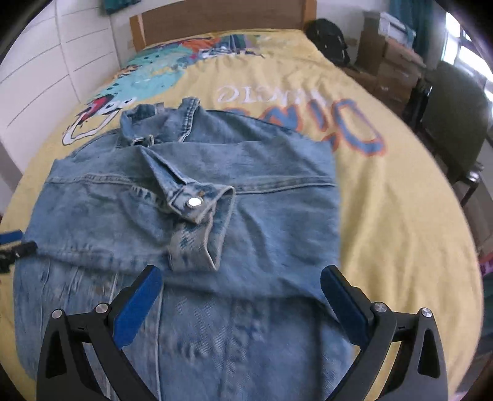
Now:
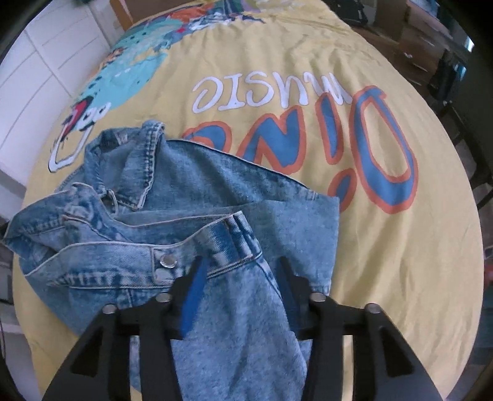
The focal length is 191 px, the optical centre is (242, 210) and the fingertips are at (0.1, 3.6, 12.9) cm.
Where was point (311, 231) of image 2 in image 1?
[315, 152]
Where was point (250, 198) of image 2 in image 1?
[270, 138]
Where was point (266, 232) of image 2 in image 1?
[285, 149]
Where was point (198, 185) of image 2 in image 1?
[230, 133]
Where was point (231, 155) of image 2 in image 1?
[254, 118]
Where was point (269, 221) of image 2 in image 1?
[287, 144]
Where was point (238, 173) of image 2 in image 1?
[259, 127]
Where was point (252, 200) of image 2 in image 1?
[272, 138]
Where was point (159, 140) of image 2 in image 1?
[197, 108]
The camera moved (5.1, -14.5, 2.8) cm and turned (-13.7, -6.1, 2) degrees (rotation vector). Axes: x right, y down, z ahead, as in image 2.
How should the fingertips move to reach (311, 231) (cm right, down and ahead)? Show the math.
In image 1: (315, 152)
Lens distortion: small
Corrected for the turn = (315, 152) rotated by (13.7, 6.1, -2) degrees = (346, 89)
Disparity in y = 89 - 231 = -142 px
Pixels from centre = 89 - 210 = -121 px
Depth = (focal length × move down - pixels from centre × move ahead) / disparity = (191 × (-14.5) - (-121) × 2.8) / (-142) = (-2769.5 - (-338.8)) / (-142) = -2430.7 / (-142) = 17.1 cm
Right of the camera ≈ 6.4 cm
Down from the camera ≈ 2.0 cm
From the fingertips = (right, down, depth) - fingertips = (6.4, 2.0, 17.1) - (0.1, 3.6, 12.9) = (6.3, -1.6, 4.2) cm
Between the fingers? no
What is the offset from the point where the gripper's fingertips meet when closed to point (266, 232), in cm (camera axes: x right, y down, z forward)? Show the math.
In image 1: (285, 149)
Lens distortion: small
Corrected for the turn = (285, 149) rotated by (13.7, 6.1, -2) degrees = (310, 88)
Disparity in y = 88 - 232 = -144 px
Pixels from centre = 88 - 210 = -122 px
Depth = (focal length × move down - pixels from centre × move ahead) / disparity = (191 × (-14.5) - (-122) × 2.8) / (-144) = (-2769.5 - (-341.6)) / (-144) = -2427.9 / (-144) = 16.9 cm
Right of the camera = (x - centre x) × depth / focal length = (266 - 242) × 16.9 / 191 = 2.1 cm
Down from the camera = (y - centre y) × depth / focal length = (232 - 210) × 16.9 / 191 = 1.9 cm
From the fingertips = (right, down, depth) - fingertips = (2.1, 1.9, 16.9) - (0.1, 3.6, 12.9) = (2.0, -1.7, 4.0) cm
Between the fingers? no
